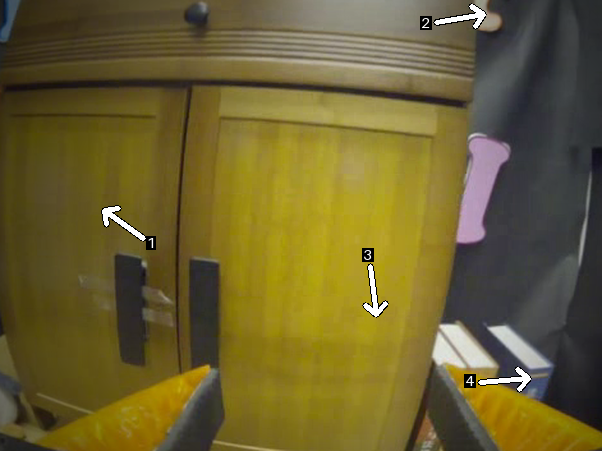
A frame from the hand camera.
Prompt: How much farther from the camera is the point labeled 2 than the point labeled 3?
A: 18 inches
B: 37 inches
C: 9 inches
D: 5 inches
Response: A

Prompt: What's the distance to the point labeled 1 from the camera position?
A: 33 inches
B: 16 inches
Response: B

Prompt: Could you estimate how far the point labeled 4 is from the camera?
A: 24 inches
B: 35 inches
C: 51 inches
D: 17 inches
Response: D

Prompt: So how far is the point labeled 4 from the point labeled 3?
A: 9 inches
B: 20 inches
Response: A

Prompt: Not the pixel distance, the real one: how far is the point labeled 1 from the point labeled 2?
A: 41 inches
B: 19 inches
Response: A

